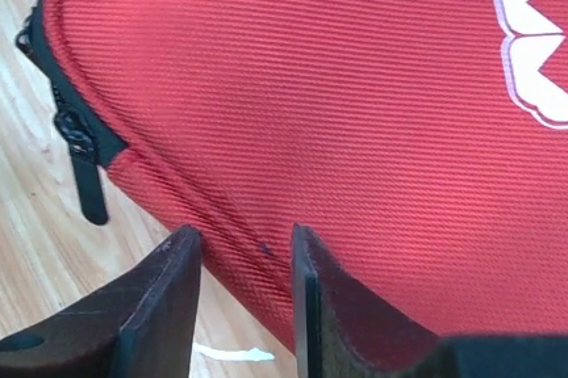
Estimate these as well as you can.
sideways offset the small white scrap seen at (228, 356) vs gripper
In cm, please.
1.0 cm to the left
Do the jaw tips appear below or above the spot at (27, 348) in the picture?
above
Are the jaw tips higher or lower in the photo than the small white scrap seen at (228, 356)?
higher
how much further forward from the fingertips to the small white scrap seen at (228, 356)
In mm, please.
9 mm
